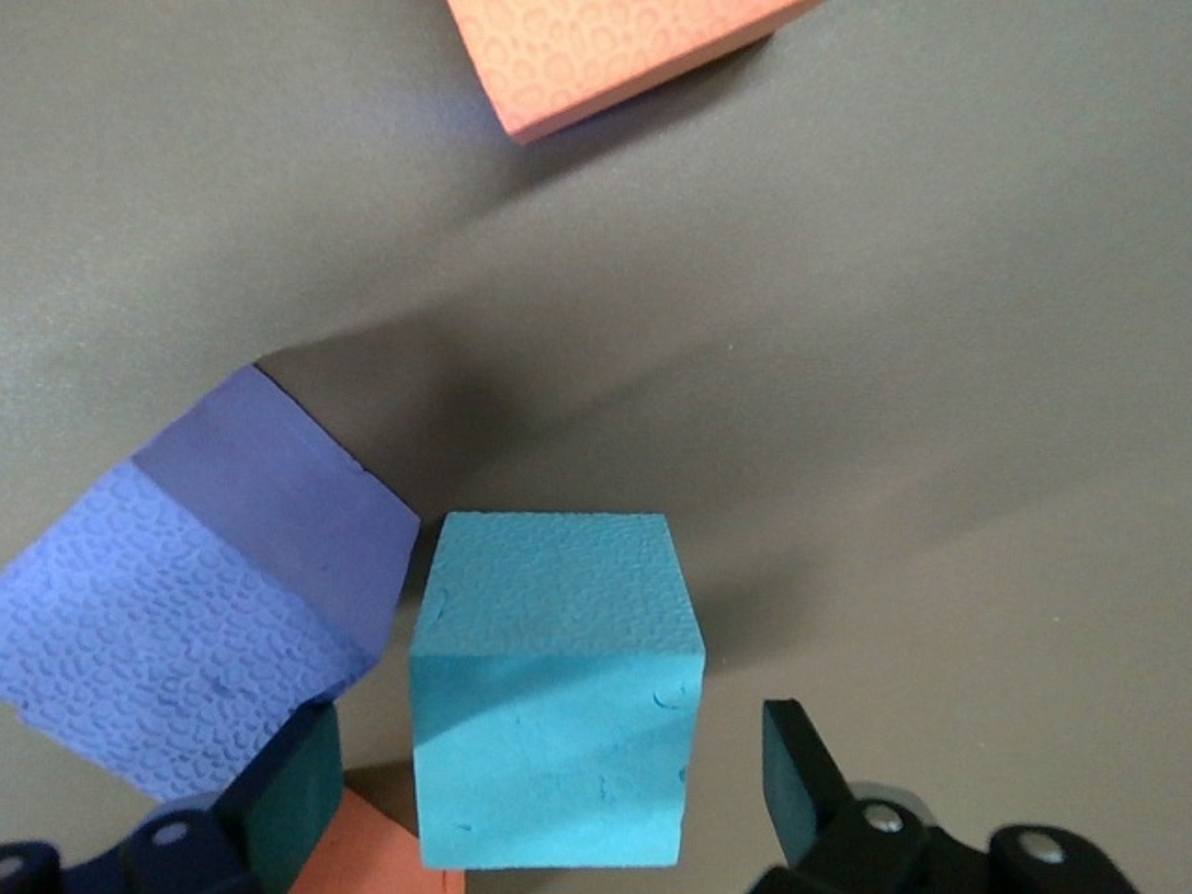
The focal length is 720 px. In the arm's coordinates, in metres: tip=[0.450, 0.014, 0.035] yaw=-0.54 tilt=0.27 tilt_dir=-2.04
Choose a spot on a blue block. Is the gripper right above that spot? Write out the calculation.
Blue block: pixel (555, 652)
Where the gripper would land: (552, 712)
Offset right in the image ≈ 0.002 m
Offset up in the image ≈ 0.027 m
Image right, in the arm's axes = (cos(yaw), sin(yaw)) = (cos(-0.54), sin(-0.54)) = (0.858, -0.514)
Image up, in the arm's axes = (-sin(yaw), cos(yaw)) = (0.514, 0.858)
Move = offset right × image right + offset up × image up = 0.002 × (0.858, -0.514) + 0.027 × (0.514, 0.858) = (0.016, 0.022) m
Target = tip + move = (0.450, 0.014) + (0.016, 0.022) = (0.466, 0.036) m
Distance to move = √(0.016² + 0.022²) = 0.027 m
Lined up (within 0.02 m)? 0.027 ≥ 0.02, so no
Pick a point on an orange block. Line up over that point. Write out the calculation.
Orange block: pixel (365, 855)
Where the gripper would land: (552, 712)
Offset right in the image ≈ -0.060 m
Offset up in the image ≈ -0.079 m
Image right, in the arm's axes = (cos(yaw), sin(yaw)) = (cos(-0.54), sin(-0.54)) = (0.858, -0.514)
Image up, in the arm's axes = (-sin(yaw), cos(yaw)) = (0.514, 0.858)
Move = offset right × image right + offset up × image up = -0.060 × (0.858, -0.514) + (-0.079) × (0.514, 0.858) = (-0.092, -0.037) m
Target = tip + move = (0.450, 0.014) + (-0.092, -0.037) = (0.358, -0.023) m
Distance to move = √((-0.092)² + (-0.037)²) = 0.099 m
Lined up before moving (within 0.02 m)? 0.099 ≥ 0.02, so no
